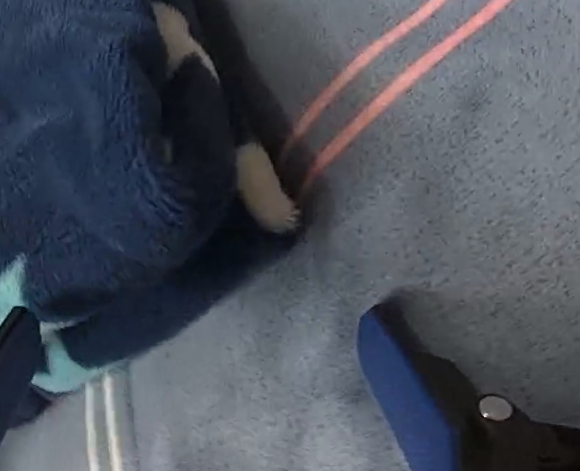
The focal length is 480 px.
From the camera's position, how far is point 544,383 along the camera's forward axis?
0.094m

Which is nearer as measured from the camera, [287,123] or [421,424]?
[421,424]

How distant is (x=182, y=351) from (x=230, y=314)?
26mm

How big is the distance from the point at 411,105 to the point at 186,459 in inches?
5.30

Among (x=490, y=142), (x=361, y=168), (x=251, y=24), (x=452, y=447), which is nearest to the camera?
(x=452, y=447)

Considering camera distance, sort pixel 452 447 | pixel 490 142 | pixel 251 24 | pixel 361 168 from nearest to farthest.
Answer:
1. pixel 452 447
2. pixel 490 142
3. pixel 361 168
4. pixel 251 24

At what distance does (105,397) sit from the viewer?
0.597 ft

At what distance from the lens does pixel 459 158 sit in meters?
0.115

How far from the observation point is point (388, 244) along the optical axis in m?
0.124

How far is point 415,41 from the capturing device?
0.411ft

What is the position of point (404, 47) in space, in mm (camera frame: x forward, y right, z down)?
(127, 35, -52)

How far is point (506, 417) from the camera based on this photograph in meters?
0.078

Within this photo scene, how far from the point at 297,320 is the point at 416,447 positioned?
0.062 m

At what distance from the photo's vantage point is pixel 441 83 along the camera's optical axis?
120 mm

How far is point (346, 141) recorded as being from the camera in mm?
136

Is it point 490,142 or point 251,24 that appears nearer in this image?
point 490,142

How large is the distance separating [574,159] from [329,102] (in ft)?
0.243

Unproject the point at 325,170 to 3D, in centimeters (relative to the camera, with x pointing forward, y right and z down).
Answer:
(13.9, 1.1, -1.9)

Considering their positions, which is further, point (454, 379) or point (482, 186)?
point (482, 186)

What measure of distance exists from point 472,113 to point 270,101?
68mm

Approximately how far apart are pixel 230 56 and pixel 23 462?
227 millimetres

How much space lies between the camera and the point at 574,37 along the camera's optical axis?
0.098 meters

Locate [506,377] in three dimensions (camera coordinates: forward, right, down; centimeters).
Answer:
(10.0, 5.1, 3.3)
